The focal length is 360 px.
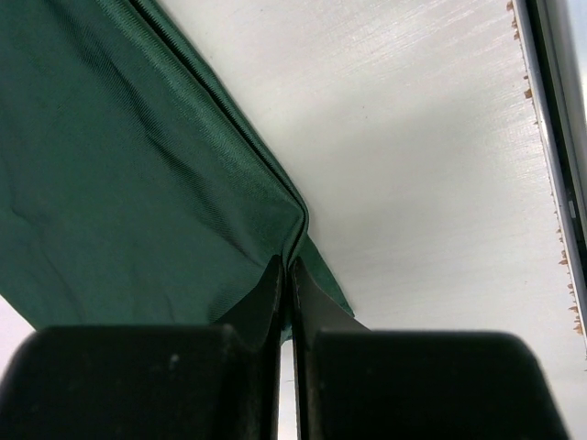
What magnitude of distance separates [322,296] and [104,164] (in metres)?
0.116

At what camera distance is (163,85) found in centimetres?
12.7

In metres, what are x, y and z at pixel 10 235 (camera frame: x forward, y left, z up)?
(0.207, 0.165, -0.008)

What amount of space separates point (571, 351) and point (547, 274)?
3.9cm

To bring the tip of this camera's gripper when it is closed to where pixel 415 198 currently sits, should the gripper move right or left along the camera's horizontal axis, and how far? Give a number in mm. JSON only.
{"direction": "right", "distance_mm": 45}

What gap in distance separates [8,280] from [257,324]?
240 mm

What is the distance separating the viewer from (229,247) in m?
0.156

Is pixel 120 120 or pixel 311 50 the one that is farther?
pixel 120 120

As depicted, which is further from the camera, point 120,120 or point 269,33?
point 120,120

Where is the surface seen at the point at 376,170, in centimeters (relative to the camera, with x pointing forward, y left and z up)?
(12.4, -2.8, 1.8)

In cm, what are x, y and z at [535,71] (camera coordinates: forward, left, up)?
(9.7, -6.6, 4.1)

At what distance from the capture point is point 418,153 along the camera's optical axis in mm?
117

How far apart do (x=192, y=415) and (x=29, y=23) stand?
16.4 centimetres

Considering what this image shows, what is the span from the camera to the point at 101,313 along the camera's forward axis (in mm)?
220

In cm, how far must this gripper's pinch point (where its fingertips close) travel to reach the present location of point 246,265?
2.0

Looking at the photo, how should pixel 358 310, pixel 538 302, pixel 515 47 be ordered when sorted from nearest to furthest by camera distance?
pixel 515 47, pixel 538 302, pixel 358 310

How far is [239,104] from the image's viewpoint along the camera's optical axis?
0.127 meters

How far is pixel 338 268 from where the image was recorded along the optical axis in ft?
0.495

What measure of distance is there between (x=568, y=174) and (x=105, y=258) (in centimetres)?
20.5

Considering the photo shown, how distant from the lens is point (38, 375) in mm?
31

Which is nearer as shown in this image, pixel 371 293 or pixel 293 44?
pixel 293 44

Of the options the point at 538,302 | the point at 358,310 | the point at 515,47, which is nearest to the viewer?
the point at 515,47

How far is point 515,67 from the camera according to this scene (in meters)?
0.098

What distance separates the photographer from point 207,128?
131 mm

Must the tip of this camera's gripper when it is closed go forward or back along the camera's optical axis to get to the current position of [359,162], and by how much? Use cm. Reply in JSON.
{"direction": "back", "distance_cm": 2.4}

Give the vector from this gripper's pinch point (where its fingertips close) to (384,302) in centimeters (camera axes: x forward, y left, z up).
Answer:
(0.3, -4.2, -1.6)

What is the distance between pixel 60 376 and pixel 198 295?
155 mm
